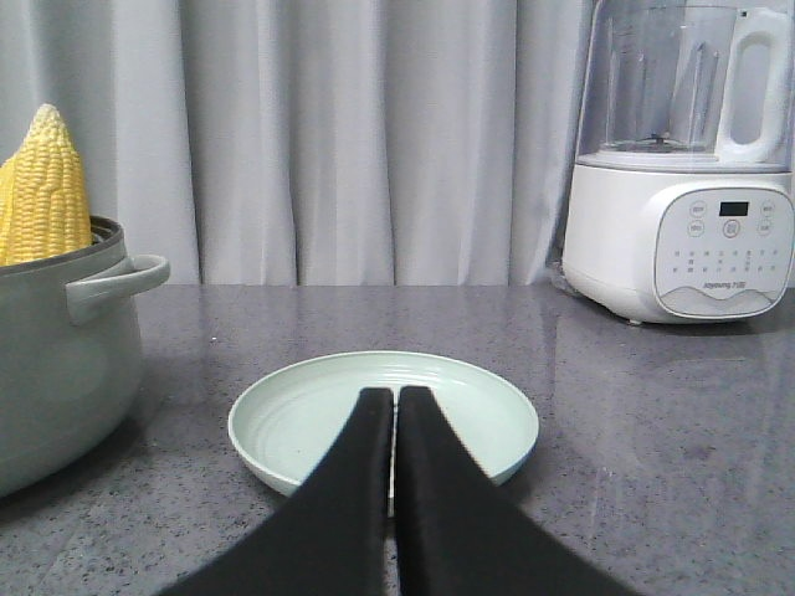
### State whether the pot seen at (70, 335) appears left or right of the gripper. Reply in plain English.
Measured against the claw, the pot seen at (70, 335) lies left.

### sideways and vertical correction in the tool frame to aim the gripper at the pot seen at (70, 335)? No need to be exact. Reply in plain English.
Aligning the claw with the pot seen at (70, 335) in the gripper's frame takes 7 inches to the left and 3 inches down.

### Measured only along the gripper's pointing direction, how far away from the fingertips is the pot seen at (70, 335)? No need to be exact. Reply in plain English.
Measured along the approach axis, the fingertips are short of the pot seen at (70, 335) by 8 inches.

